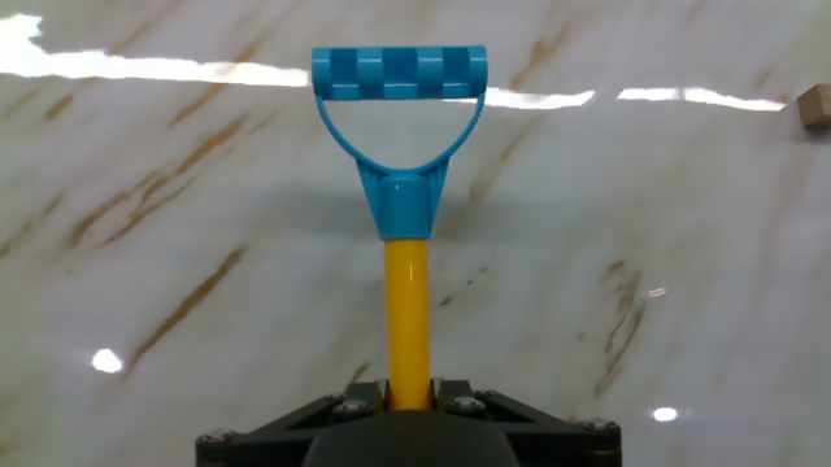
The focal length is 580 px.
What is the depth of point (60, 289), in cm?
31.1
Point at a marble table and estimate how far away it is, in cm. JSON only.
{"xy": [195, 234], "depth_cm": 31.9}
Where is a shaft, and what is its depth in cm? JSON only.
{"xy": [405, 311], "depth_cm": 16.0}
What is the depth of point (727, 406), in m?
0.302
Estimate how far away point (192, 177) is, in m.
0.327
